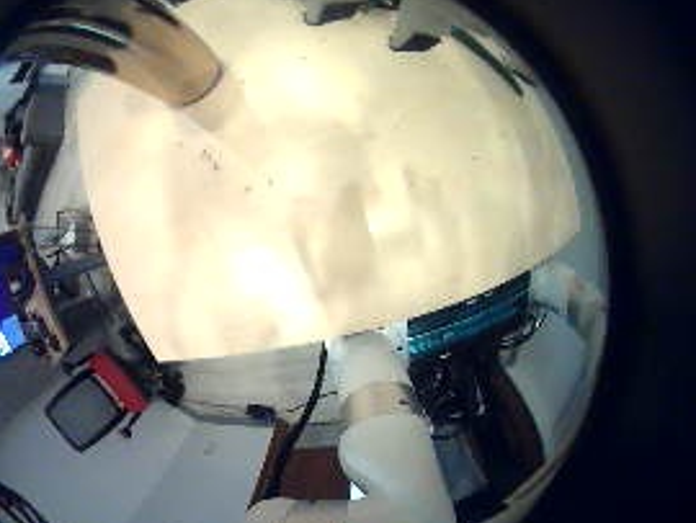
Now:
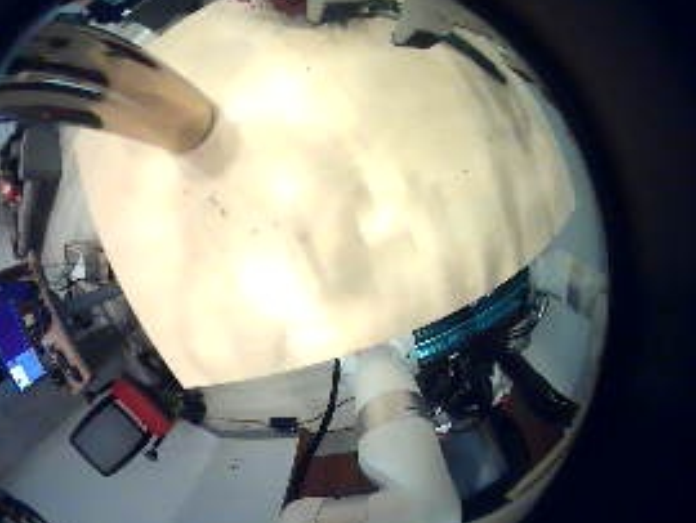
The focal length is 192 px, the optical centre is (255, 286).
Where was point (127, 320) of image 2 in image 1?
[112, 294]
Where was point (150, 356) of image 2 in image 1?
[133, 333]
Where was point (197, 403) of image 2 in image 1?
[176, 383]
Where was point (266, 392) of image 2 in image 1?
[246, 378]
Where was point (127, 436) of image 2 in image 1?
[103, 412]
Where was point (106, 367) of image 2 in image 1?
[87, 338]
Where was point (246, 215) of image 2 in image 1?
[239, 172]
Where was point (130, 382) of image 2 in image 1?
[110, 356]
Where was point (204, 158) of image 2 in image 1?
[204, 113]
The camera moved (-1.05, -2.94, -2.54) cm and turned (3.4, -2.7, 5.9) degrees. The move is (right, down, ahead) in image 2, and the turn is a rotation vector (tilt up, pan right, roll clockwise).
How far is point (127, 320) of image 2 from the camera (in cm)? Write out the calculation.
Same point in image 1: (112, 294)
Lens distortion: too large to triangulate
Estimated depth ≈ 142.2 cm
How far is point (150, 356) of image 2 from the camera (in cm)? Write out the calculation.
Same point in image 1: (133, 333)
Lens distortion: too large to triangulate
Estimated depth ≈ 139.1 cm
